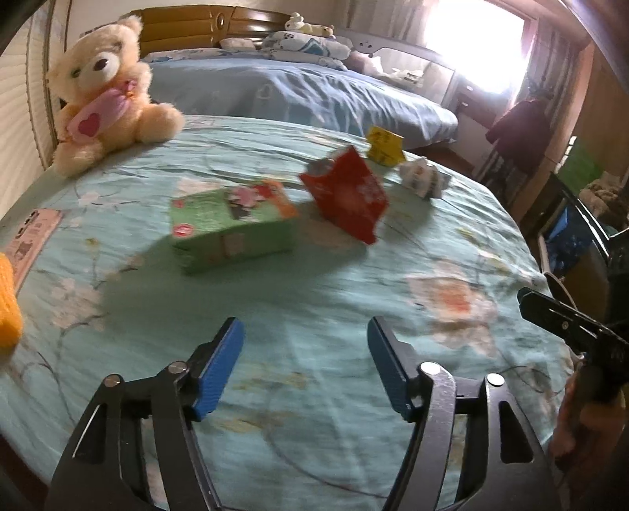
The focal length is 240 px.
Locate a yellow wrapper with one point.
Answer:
(385, 146)

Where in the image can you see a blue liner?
[570,236]

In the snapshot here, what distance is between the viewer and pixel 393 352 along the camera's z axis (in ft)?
0.269

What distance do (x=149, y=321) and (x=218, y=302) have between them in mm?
47

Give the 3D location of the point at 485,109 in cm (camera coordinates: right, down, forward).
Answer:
(188.3, -154.0, 160.4)

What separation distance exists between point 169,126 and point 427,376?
0.365 metres

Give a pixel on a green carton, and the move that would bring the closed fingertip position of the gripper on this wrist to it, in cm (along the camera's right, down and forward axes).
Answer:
(232,228), offset (-4.3, -5.3, 1.5)

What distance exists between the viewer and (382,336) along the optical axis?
0.093 meters

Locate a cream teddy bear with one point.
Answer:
(106, 90)

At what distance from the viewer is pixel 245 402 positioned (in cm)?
10.8

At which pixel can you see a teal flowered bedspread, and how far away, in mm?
(315, 307), 154 mm

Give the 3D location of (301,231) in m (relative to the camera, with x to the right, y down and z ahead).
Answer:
(-0.001, -0.022, 0.197)

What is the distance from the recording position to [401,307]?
16.7 centimetres

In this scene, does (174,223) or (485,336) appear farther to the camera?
(485,336)

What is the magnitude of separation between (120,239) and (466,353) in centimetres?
28.9

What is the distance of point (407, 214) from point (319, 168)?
121mm

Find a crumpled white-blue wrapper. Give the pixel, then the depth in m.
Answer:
(425, 179), 0.257 m

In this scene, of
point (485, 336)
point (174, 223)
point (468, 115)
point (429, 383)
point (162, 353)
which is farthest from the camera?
point (468, 115)

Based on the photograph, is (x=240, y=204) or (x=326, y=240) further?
(x=326, y=240)

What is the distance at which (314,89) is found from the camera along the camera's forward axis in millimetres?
449

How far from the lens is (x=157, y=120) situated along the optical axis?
0.244 m

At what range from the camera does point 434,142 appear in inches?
44.84

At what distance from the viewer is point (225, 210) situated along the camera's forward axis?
15.5 centimetres
